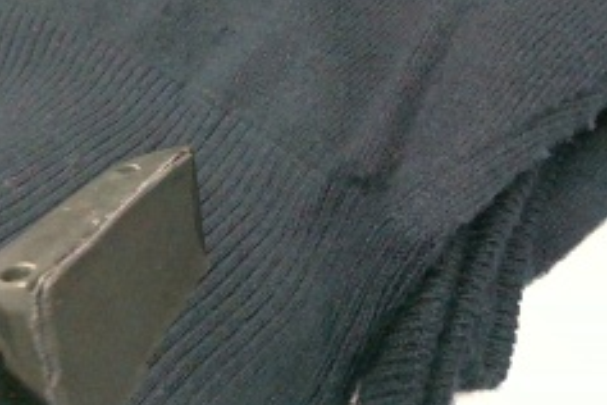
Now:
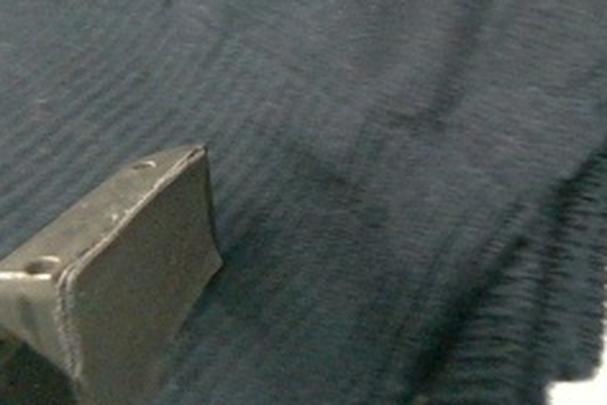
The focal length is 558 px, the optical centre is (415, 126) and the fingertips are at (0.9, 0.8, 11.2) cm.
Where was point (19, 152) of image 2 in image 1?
[51, 201]
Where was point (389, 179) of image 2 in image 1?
[343, 227]
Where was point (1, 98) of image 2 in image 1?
[39, 158]
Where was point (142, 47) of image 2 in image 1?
[157, 120]
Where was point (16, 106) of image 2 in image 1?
[51, 164]
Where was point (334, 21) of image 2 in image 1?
[310, 104]
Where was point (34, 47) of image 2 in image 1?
[70, 118]
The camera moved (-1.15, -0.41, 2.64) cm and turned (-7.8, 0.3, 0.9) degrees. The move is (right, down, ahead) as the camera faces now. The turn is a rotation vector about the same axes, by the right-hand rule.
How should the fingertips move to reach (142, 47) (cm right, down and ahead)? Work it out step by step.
Match in image 1: (157, 120)
Lens distortion: small
With the camera's turn undone = (157, 120) rotated by (7.8, -0.3, -0.9) degrees = (150, 47)
Shift in x = 150 - 142 = 8 px, too small to triangulate
Depth by eye ≈ 13.7 cm
Right of the camera = (x - centre x) · depth / focal length = (142 - 415) · 13.7 / 558 = -6.7 cm
Down from the camera = (y - centre y) · depth / focal length = (47 - 126) · 13.7 / 558 = -1.9 cm
Offset = (right, down, depth) - fingertips = (-6.7, -1.9, 13.7) - (0.9, 0.8, 11.2) = (-7.6, -2.7, 2.5) cm
Between the fingers? no
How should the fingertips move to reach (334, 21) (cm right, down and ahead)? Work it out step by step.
Match in image 1: (310, 104)
Lens distortion: small
With the camera's turn undone = (310, 104) rotated by (7.8, -0.3, -0.9) degrees = (304, 29)
Shift in x = 304 - 334 = -30 px
Pixels from centre = 304 - 415 = -111 px
Depth = (focal length · move right - pixels from centre · move ahead) / shift = (558 · (-1.15) - (-111) · 2.64) / (-30) = (-641.7 - (-293.04)) / (-30) = -348.66 / (-30) = 11.6 cm
Right of the camera = (x - centre x) · depth / focal length = (334 - 415) · 11.6 / 558 = -1.7 cm
Down from the camera = (y - centre y) · depth / focal length = (21 - 126) · 11.6 / 558 = -2.2 cm
Offset = (right, down, depth) - fingertips = (-1.7, -2.2, 11.6) - (0.9, 0.8, 11.2) = (-2.6, -3.0, 0.4) cm
Between the fingers? no
